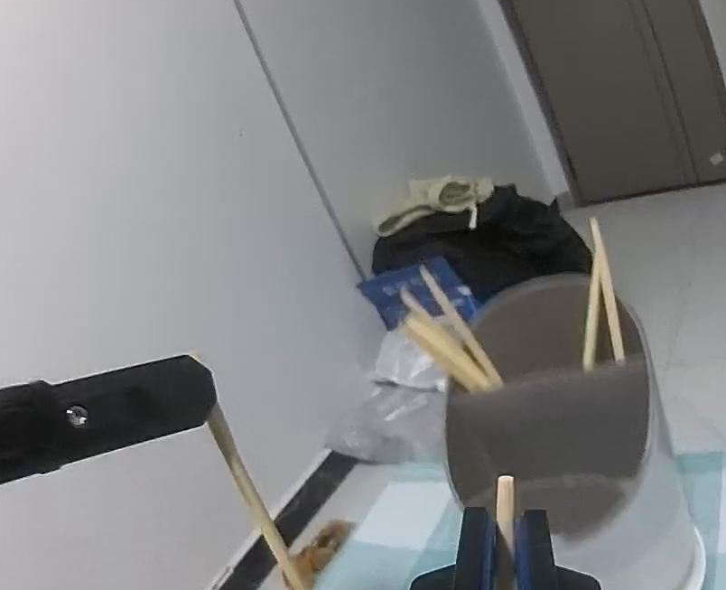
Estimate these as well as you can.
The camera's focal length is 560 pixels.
> I need the actual distance from the holder at (572, 461) to the spot at pixel (272, 11), not the on-screen one. Answer in metres. Return JSON.
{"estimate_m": 1.50}
> I need the actual distance from the spot at pixel (79, 392) to the spot at pixel (375, 233), not the on-screen one. Answer in metres. Return JSON.
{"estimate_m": 1.50}
> I need the actual distance from the spot at pixel (577, 521) to the spot at pixel (586, 271), not the on-screen one. Answer in metres. Return JSON.
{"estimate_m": 1.25}
> I need the actual distance from the spot at pixel (171, 178) to the spot at pixel (502, 288), not the on-screen one. Answer in metres. Return JSON.
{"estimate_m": 0.82}
> depth of the holder at (572, 461)
Answer in metres. Return JSON.
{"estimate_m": 0.25}
> Looking at this photo, is the spot at pixel (171, 178) farther from the camera than the spot at pixel (272, 11)? Return JSON.
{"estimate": false}
